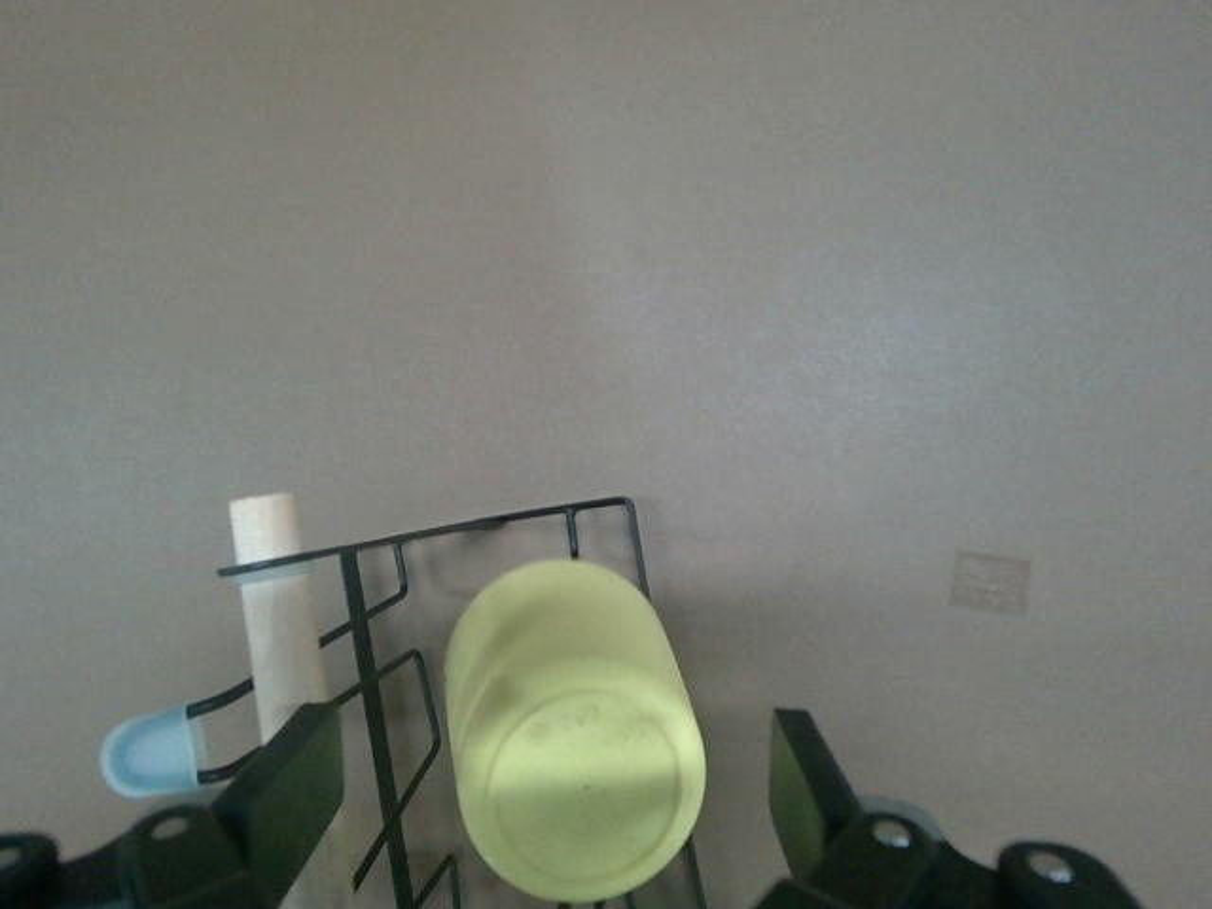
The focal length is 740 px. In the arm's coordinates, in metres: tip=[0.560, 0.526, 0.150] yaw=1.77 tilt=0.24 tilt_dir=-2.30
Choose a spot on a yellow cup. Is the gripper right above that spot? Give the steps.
Yellow cup: pixel (574, 730)
Spot straight below the gripper: (562, 724)
Error right in the image ≈ 0.003 m
Error up in the image ≈ -0.001 m
Image right, in the arm's axes = (cos(yaw), sin(yaw)) = (cos(1.77), sin(1.77)) = (-0.198, 0.980)
Image up, in the arm's axes = (-sin(yaw), cos(yaw)) = (-0.980, -0.198)
Move = error right × image right + error up × image up = 0.003 × (-0.198, 0.980) + (-0.001) × (-0.980, -0.198) = (0.000, 0.003) m
Goal = tip + move = (0.560, 0.526) + (0.000, 0.003) = (0.560, 0.529) m
Distance to move = √(0.000² + 0.003²) = 0.003 m
Lined up (within 0.02 m)? 0.003 < 0.02, so yes
